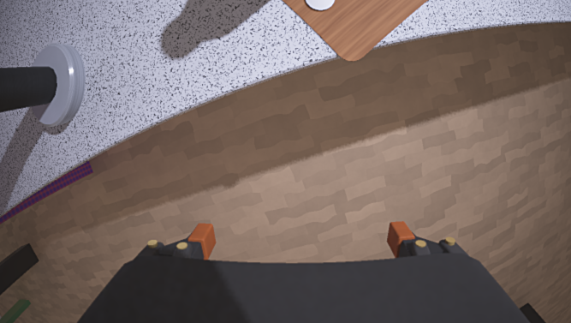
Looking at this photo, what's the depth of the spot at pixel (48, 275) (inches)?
43.9 inches
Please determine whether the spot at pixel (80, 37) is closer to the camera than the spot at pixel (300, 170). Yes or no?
Yes
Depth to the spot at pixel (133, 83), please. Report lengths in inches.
8.3 inches
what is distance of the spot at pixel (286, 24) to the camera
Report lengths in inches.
7.7 inches
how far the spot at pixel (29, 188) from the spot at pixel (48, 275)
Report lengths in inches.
64.1 inches
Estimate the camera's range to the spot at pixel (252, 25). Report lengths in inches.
7.7 inches
